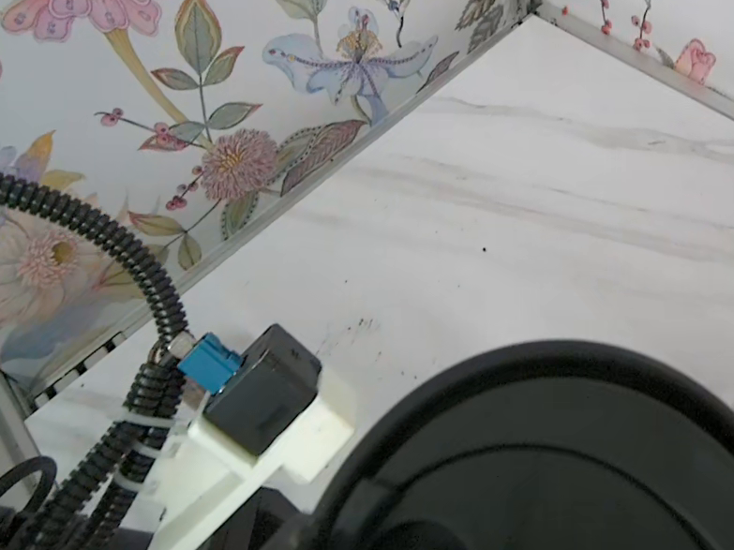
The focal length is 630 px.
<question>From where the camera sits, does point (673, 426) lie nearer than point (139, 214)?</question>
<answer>yes</answer>
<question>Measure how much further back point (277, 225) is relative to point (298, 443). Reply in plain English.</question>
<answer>Something like 19.8 inches.</answer>
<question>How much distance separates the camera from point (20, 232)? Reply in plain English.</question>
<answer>26.9 inches or so.</answer>
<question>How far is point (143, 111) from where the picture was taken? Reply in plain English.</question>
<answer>Around 26.8 inches.</answer>
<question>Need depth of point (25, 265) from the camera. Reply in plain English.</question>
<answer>Estimated at 27.7 inches.</answer>
